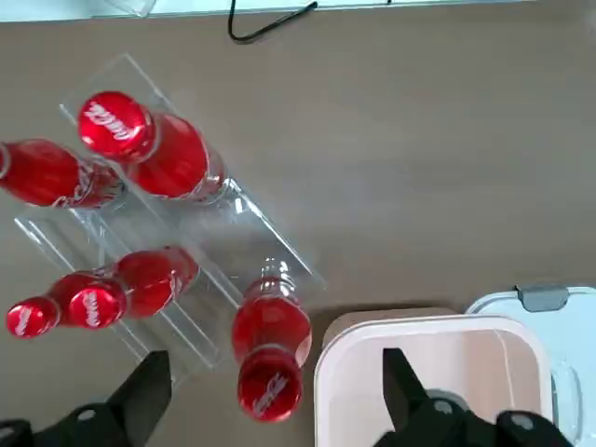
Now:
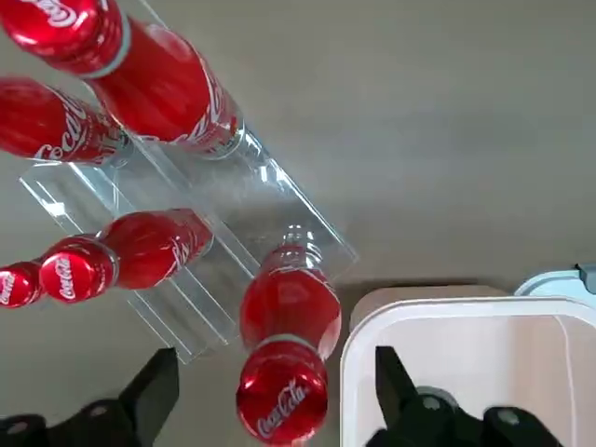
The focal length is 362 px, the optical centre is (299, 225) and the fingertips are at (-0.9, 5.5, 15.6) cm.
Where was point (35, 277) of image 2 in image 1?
[48, 310]
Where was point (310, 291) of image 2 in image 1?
[287, 313]
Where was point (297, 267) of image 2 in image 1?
[276, 295]
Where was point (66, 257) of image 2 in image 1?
[93, 292]
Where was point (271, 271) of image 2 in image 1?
[256, 298]
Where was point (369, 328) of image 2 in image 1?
[338, 345]
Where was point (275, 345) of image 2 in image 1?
[263, 351]
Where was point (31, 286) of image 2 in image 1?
[44, 318]
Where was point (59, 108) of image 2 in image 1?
[73, 165]
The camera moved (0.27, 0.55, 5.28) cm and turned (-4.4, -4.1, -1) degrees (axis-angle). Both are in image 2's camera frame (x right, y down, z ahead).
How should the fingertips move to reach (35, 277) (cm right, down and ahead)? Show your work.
Same point in image 1: (48, 310)
Lens distortion: small
Corrected for the turn = (48, 310) rotated by (4.4, 4.1, 1) degrees = (87, 274)
Disparity in x = 87 - 35 = 52 px
Pixels from centre = 87 - 299 = -212 px
Depth = (focal length * move right - pixels from centre * move ahead) / disparity = (362 * 0.27 - (-212) * 5.28) / 52 = (97.74 - (-1119.36)) / 52 = 1217.1 / 52 = 23.4 cm
Right of the camera ~ -17.2 cm
Down from the camera ~ 3.4 cm
Offset = (right, down, depth) - fingertips = (-17.2, 3.4, 23.4) - (-0.9, 5.5, 15.6) = (-16.3, -2.1, 7.8) cm
Is that point where the fingertips would close? no
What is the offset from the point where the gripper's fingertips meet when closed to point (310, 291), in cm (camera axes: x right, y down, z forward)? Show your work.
Same point in image 1: (287, 313)
Lens distortion: small
Corrected for the turn = (287, 313) rotated by (4.4, 4.1, 1) degrees = (312, 284)
Disparity in y = 284 - 291 = -7 px, too small to triangulate
Estimated depth ~ 16.2 cm
Right of the camera = (x - centre x) * depth / focal length = (310 - 299) * 16.2 / 362 = 0.5 cm
Down from the camera = (y - centre y) * depth / focal length = (291 - 225) * 16.2 / 362 = 3.0 cm
Offset = (right, down, depth) - fingertips = (0.5, 3.0, 16.2) - (-0.9, 5.5, 15.6) = (1.4, -2.5, 0.6) cm
Is that point where the fingertips would close? no
